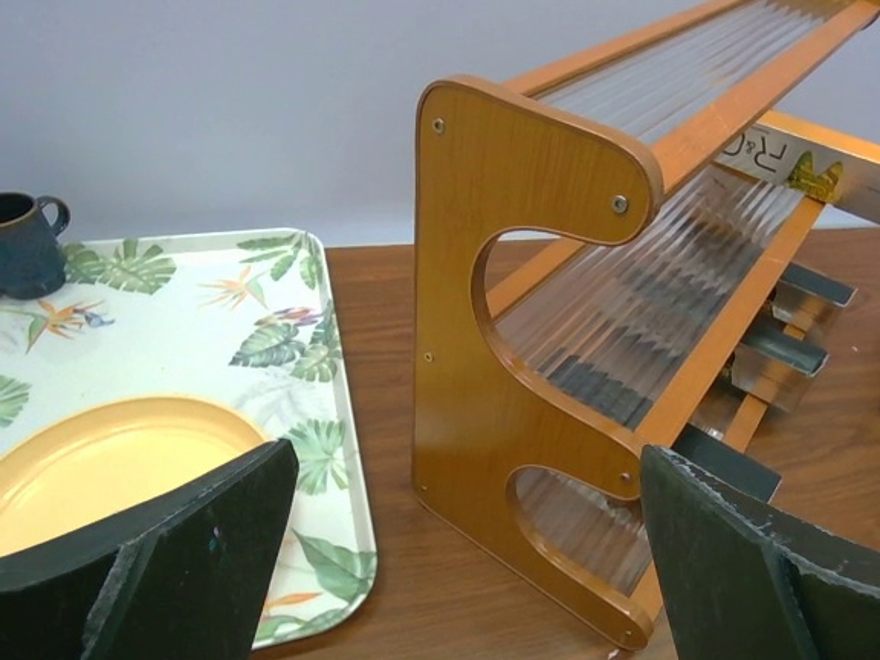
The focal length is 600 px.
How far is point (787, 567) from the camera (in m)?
0.078
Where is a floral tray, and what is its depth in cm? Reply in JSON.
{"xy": [222, 317], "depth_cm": 56.0}
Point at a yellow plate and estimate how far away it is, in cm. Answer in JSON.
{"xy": [119, 454], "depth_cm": 43.2}
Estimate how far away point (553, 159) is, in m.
0.221
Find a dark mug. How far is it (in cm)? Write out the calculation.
Position in the image: (32, 258)
Edge pixels: (35, 199), (35, 297)
Size in the image = 297 - 199 = 98 px
True size ~ 9.0 cm
Distance from the camera = focal length * true size / size in the image = 600 * 9.0 / 98 = 55.1 cm
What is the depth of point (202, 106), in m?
0.571
